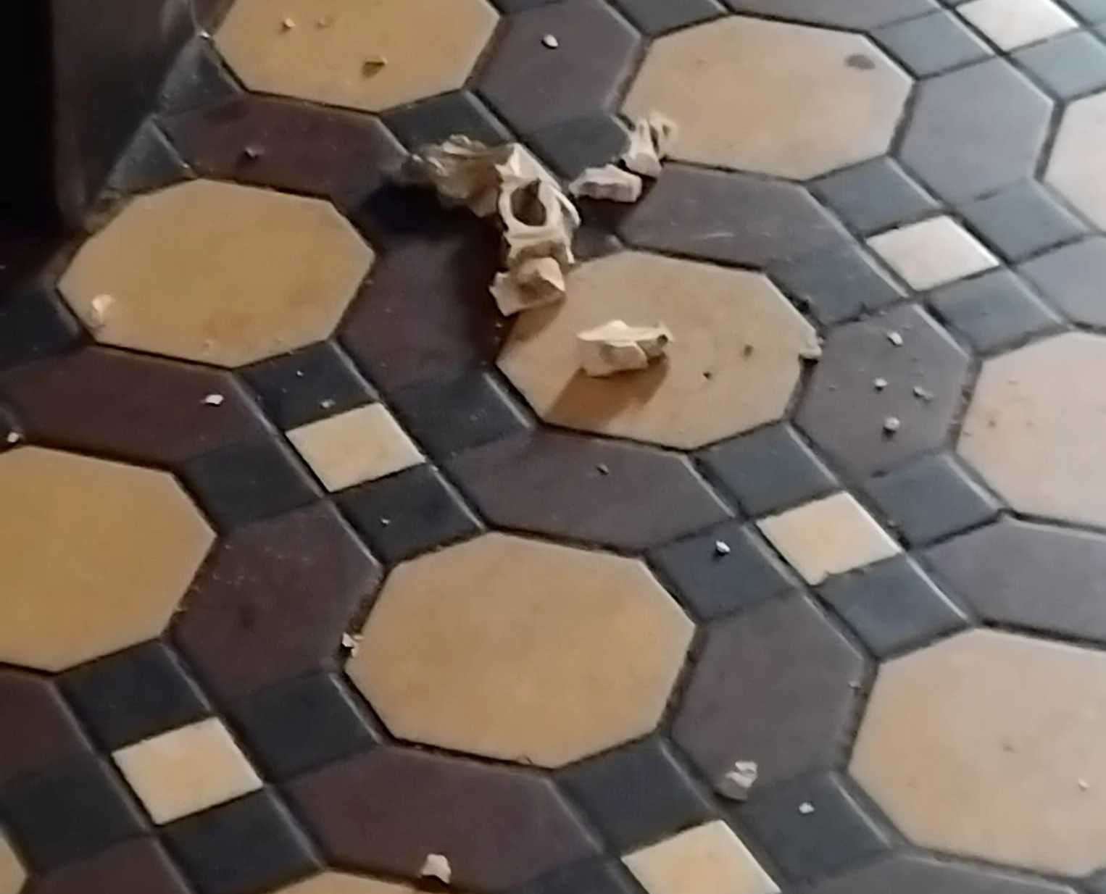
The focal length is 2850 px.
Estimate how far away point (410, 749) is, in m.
1.03
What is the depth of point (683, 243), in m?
1.21
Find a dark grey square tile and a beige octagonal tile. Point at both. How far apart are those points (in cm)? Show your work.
Dark grey square tile: pixel (721, 570), depth ≈ 108.9 cm
Beige octagonal tile: pixel (522, 650), depth ≈ 106.1 cm
Offset across the image ≈ 8.1 cm
Depth offset = 108.9 − 106.1 = 2.8 cm
Straight-line distance = √(offset across the image² + depth offset²) = √(8.1² + 2.8²) = 8.6 cm
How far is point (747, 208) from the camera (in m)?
1.23
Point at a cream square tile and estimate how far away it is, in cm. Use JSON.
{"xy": [700, 864], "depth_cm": 100.6}
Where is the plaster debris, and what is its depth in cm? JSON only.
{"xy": [620, 347], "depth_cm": 115.2}
